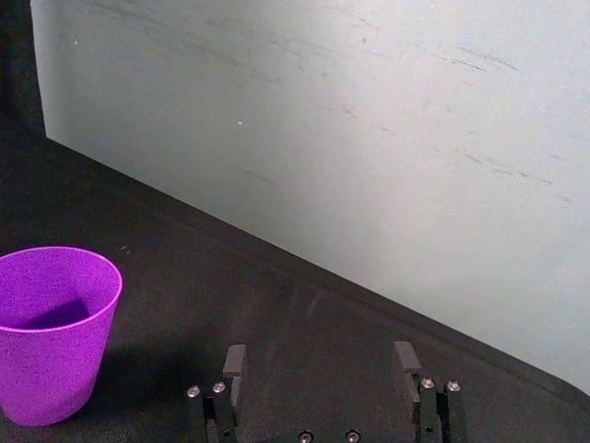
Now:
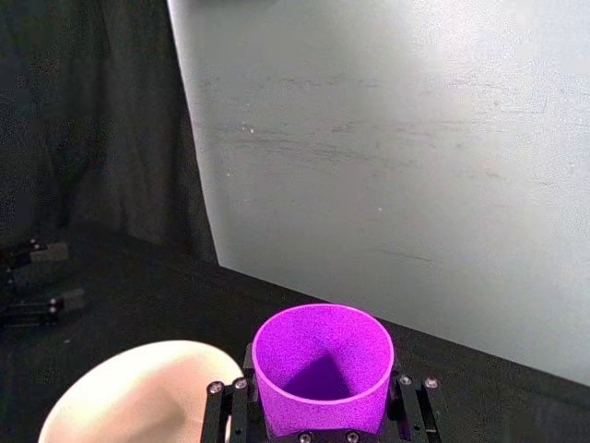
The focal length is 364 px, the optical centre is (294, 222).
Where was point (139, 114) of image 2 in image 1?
out of view
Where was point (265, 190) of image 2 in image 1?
[119, 74]
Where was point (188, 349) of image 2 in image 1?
out of view
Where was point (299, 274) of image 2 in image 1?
[143, 178]
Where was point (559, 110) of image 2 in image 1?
[411, 62]
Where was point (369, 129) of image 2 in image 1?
[244, 32]
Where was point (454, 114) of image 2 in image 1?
[327, 40]
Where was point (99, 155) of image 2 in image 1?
out of view
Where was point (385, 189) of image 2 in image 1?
[248, 103]
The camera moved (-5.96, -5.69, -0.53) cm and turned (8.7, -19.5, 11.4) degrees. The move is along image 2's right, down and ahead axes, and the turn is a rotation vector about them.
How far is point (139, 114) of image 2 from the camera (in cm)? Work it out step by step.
In image 1: out of view, so can't triangulate
Depth ≈ 83.7 cm
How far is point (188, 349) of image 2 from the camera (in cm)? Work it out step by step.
In image 1: out of view, so can't triangulate
Depth ≈ 30.4 cm
